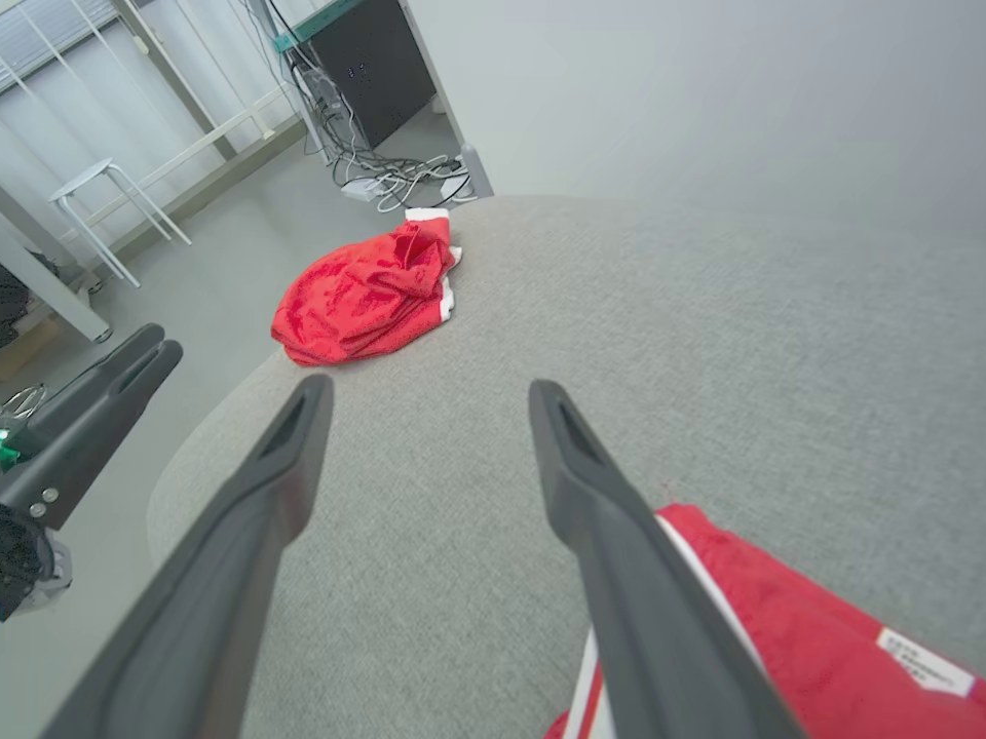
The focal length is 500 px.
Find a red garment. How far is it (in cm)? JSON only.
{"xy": [368, 299], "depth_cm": 41.0}
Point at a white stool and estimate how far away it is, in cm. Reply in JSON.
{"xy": [103, 167], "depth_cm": 247.2}
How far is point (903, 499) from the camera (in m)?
0.195
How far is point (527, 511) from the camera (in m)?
0.261
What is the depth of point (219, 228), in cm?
250.4
